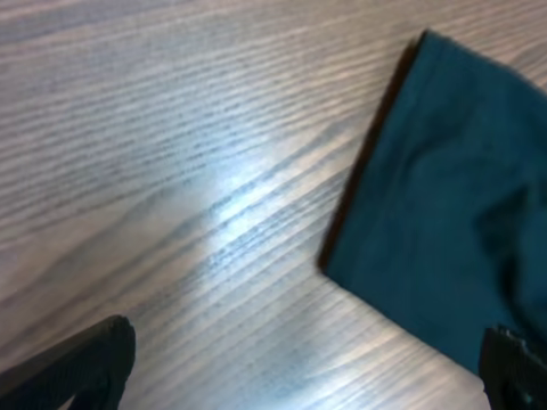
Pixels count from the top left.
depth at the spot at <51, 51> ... 176 mm
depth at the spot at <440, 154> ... 217 mm
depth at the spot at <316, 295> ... 198 mm
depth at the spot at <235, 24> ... 197 mm
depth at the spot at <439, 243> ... 215 mm
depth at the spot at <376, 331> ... 205 mm
